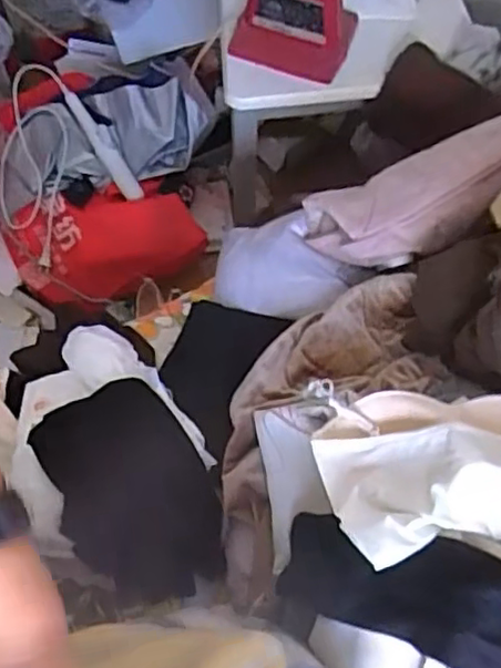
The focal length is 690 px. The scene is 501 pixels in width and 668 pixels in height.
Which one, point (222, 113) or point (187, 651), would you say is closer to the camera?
point (187, 651)

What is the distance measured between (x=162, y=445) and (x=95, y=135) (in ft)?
2.503

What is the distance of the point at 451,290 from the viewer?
764 mm

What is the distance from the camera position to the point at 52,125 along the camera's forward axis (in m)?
1.349

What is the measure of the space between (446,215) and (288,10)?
1.448ft

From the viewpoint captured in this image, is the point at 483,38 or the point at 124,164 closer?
the point at 483,38

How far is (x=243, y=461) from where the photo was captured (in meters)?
0.740

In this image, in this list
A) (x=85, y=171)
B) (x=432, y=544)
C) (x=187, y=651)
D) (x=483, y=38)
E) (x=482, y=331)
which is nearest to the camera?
(x=187, y=651)

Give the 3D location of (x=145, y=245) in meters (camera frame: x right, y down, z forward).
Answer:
(-0.200, -0.164, 1.334)

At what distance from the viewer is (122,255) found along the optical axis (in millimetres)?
1333

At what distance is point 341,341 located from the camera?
797 millimetres

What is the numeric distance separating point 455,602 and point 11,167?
1.156 meters

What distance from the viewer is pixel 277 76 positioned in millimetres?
1141

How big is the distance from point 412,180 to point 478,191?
7.7cm

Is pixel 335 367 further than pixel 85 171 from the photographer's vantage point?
No

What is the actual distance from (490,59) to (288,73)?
11.78 inches

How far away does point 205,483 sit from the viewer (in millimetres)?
817

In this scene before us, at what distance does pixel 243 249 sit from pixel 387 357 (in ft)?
0.832

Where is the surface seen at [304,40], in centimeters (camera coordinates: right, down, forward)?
(7.9, -43.3, 109.7)

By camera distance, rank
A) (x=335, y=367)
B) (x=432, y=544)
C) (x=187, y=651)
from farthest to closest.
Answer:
(x=335, y=367)
(x=432, y=544)
(x=187, y=651)

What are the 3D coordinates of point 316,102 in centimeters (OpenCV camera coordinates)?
(10.3, -36.1, 114.8)

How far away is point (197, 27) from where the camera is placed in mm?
1509

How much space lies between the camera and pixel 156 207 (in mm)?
1341
